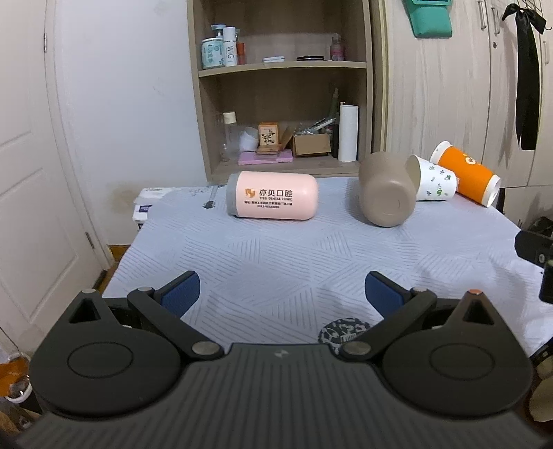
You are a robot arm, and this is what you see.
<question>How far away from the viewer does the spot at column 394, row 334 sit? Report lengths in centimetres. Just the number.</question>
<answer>6.4</answer>
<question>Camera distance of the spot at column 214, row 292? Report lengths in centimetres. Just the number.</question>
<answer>23.2</answer>
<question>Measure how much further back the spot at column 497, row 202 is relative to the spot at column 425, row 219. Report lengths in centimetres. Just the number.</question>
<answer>40.1</answer>
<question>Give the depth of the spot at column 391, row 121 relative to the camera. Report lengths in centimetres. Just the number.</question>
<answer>60.8</answer>
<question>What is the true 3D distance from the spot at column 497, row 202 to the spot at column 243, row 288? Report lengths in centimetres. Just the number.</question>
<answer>101.6</answer>
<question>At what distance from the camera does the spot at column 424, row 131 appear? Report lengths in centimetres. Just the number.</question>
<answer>61.4</answer>
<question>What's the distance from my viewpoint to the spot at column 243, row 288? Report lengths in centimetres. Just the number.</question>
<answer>23.7</answer>
